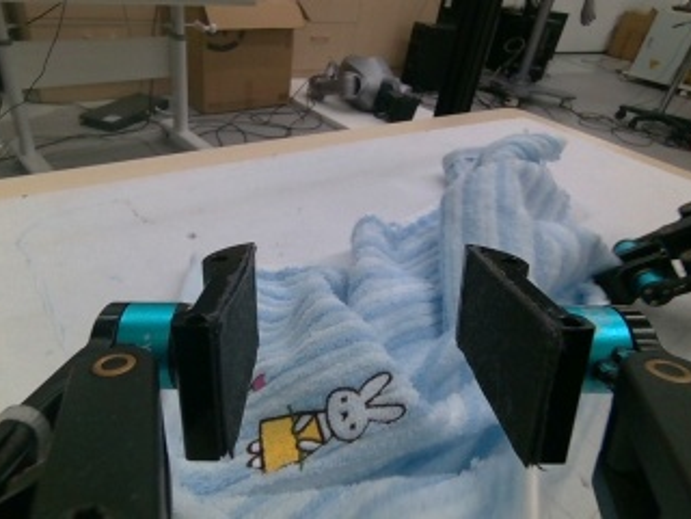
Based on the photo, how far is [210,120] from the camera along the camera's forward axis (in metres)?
2.19

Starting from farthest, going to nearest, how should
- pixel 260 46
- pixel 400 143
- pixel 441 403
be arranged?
1. pixel 260 46
2. pixel 400 143
3. pixel 441 403

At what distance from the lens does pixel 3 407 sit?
0.582 feet

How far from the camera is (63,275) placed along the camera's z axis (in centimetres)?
24.6

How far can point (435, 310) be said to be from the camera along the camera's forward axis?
0.784ft

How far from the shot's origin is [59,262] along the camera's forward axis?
0.26 metres

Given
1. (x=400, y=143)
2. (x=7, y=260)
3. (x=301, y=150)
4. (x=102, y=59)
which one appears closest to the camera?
(x=7, y=260)

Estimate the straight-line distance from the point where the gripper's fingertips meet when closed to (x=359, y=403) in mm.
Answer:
84

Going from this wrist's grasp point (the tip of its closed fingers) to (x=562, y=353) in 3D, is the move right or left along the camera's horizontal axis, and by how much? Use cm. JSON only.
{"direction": "right", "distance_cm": 3.0}

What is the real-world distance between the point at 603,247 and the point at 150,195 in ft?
0.98

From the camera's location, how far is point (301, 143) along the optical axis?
45.5 cm

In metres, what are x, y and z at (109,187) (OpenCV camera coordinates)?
(-0.174, -0.053, 0.332)

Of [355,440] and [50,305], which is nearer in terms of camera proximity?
[355,440]

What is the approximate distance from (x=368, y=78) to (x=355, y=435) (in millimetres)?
2496

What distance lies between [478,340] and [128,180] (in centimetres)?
32.2

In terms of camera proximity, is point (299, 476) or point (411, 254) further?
point (411, 254)

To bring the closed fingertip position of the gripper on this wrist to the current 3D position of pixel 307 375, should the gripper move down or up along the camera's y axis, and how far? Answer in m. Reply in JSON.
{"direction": "down", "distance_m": 0.039}

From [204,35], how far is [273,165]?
77.41 inches

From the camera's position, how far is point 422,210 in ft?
1.22

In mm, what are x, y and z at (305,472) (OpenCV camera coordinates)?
(-15, 78, 171)

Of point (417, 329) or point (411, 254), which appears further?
point (411, 254)

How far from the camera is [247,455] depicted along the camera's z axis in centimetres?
17.4

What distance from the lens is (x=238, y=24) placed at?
6.810ft

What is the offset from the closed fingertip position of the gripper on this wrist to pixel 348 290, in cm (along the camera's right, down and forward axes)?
(0.0, 0.9, 14.0)

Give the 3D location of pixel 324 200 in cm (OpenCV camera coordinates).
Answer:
(-1.7, -4.6, 36.4)

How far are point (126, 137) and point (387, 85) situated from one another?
1.33 m

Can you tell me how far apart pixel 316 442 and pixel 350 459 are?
0.01m
